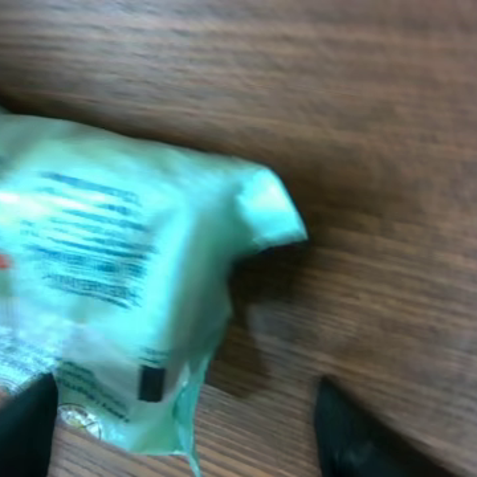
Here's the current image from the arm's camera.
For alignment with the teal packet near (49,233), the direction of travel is left.
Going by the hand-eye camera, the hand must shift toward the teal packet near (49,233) up.
